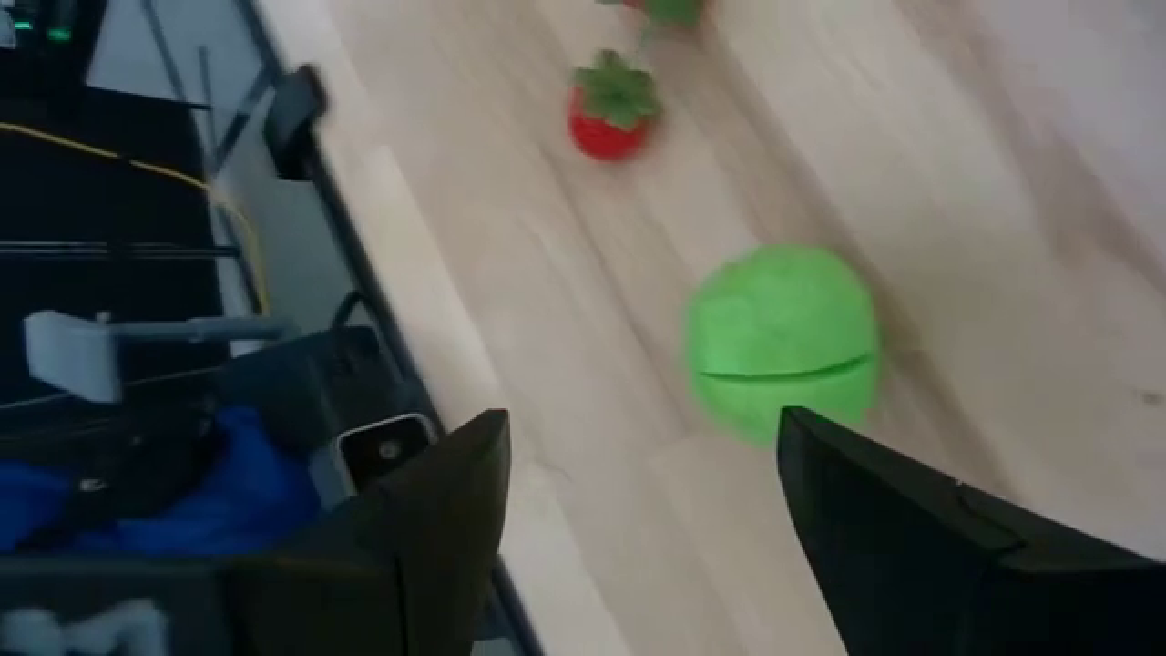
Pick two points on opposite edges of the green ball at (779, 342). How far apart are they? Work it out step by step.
Physical size ≈ 4.6 cm
Endpoints: (687, 366), (876, 318)
Size in pixels = √((876 − 687)² + (366 − 318)²) = 195 px
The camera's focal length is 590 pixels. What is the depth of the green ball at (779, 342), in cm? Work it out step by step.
Depth = focal length × physical size / size in pixels = 590 × 4.6 / 195 = 13.9 cm
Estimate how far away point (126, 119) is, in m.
1.883
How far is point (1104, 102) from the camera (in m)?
0.123
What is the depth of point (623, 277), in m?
0.198
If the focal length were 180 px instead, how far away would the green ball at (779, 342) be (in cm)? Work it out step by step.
Depth = focal length × physical size / size in pixels = 180 × 4.6 / 195 = 4.2 cm
